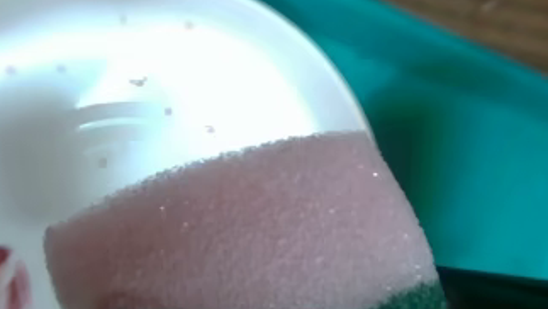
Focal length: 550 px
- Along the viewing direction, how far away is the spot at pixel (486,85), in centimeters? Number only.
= 26.7
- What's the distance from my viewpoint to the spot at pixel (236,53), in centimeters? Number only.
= 19.6
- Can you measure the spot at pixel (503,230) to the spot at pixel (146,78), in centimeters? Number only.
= 21.2
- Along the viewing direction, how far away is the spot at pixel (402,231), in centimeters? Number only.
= 7.8
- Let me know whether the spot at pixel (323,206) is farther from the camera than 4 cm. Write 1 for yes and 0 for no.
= 1
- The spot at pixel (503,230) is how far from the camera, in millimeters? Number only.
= 301
